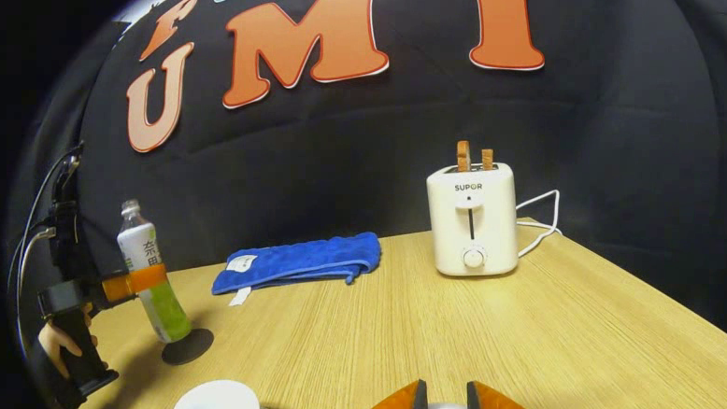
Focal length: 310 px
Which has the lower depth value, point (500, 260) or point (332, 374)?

point (332, 374)

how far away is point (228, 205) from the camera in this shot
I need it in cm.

71.1 centimetres

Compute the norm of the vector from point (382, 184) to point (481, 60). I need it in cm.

39.1 centimetres

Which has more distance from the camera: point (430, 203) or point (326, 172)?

point (326, 172)

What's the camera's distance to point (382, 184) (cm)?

66.8 centimetres

